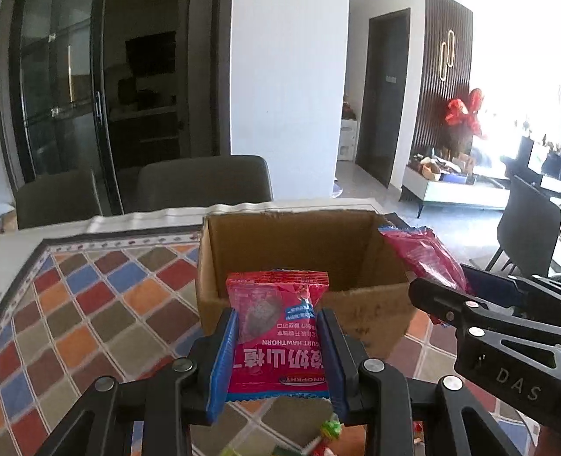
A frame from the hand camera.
Tell me the distance between the camera and the spot at pixel (220, 372).
Answer:
~0.07 m
Give the 3D distance separating the spot at pixel (220, 372) and the spot at pixel (204, 27).
Answer:
~1.56 m
The spot at pixel (324, 150) or the spot at pixel (159, 91): which one is farther away from the camera?
Answer:
the spot at pixel (159, 91)
Report the point-to-point distance between the spot at pixel (461, 186) and the spot at pixel (324, 150).
Answer:
~1.64 m
From where this photo was taken, how far away is the spot at pixel (316, 94)?
Answer:
~1.28 m
checking depth order, the spot at pixel (104, 197) or the spot at pixel (204, 27) nearer the camera?
Answer:
the spot at pixel (204, 27)
Distance of the spot at pixel (461, 186) from the lens?
Answer:
~2.14 m
